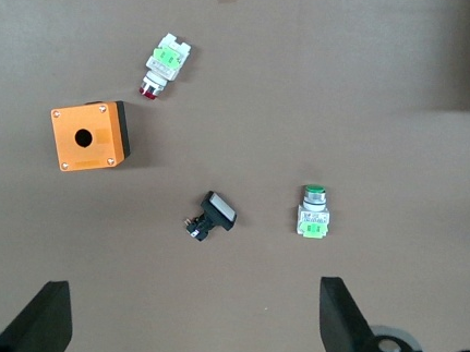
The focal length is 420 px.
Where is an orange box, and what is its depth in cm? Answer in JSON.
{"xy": [92, 138], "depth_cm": 52.2}
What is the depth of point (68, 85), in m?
0.564
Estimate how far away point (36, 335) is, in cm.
12.3
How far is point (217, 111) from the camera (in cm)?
55.9
